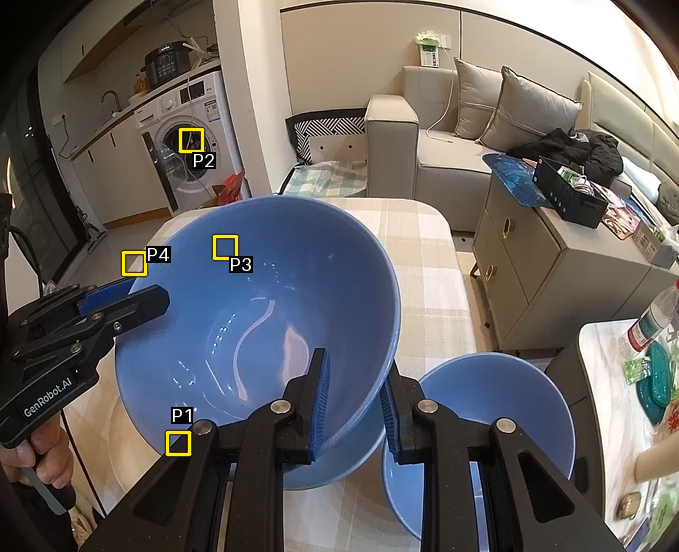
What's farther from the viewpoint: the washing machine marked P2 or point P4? The washing machine marked P2
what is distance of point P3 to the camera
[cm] 17.3 centimetres
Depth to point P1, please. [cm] 5.4 centimetres
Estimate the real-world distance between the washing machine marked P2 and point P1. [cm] 146.0 centimetres
